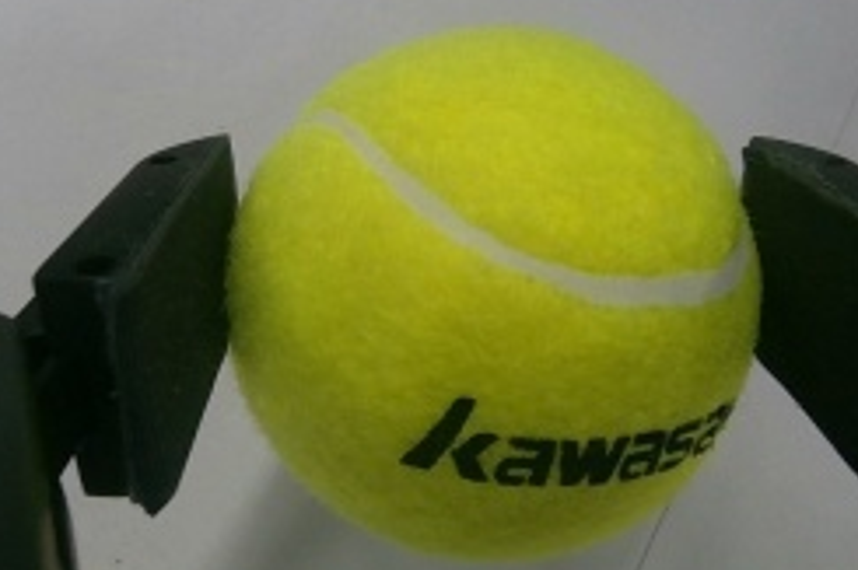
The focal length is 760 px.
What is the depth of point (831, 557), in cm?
15.6
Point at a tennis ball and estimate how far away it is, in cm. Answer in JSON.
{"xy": [492, 295], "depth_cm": 6.3}
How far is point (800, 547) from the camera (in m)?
0.156
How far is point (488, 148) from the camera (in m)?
0.068
